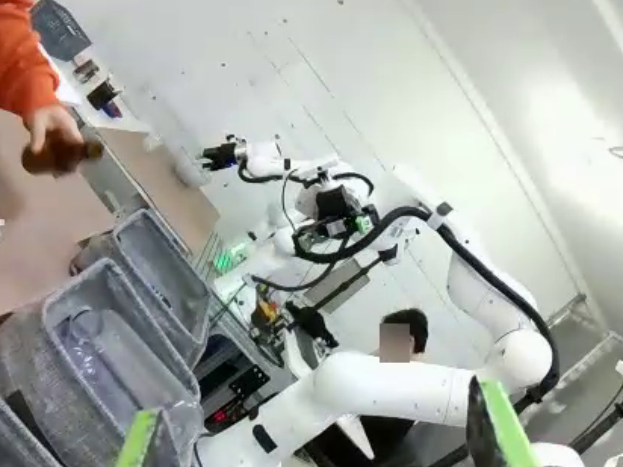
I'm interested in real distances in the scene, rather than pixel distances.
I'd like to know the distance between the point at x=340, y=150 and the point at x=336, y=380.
2.61 metres.

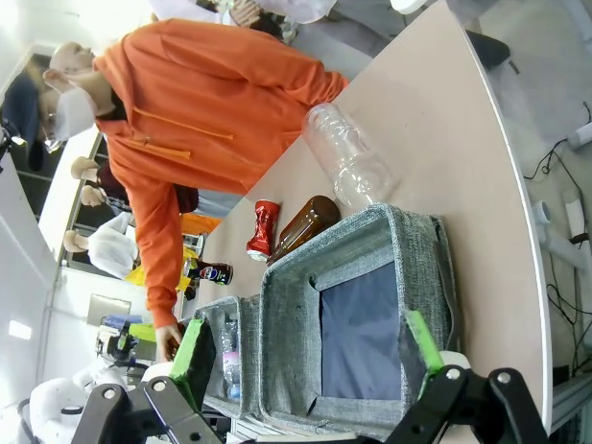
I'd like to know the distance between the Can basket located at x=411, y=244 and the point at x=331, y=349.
0.24 metres.

